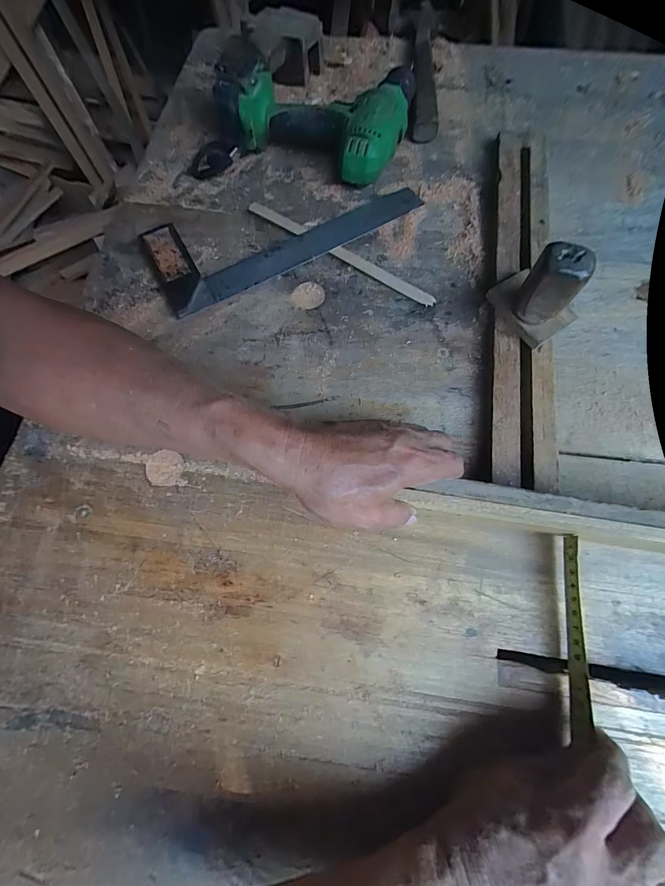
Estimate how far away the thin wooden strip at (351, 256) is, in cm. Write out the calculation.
Opposite edges: (250, 203), (434, 304)
Real size ≈ 22.9 cm
Apparent size = √((434 - 250)² + (304 - 203)²) = 210 px
Focal length ≈ 350 px
Distance from the camera = focal length × real size / apparent size = 350 × 22.9 / 210 = 38.2 cm
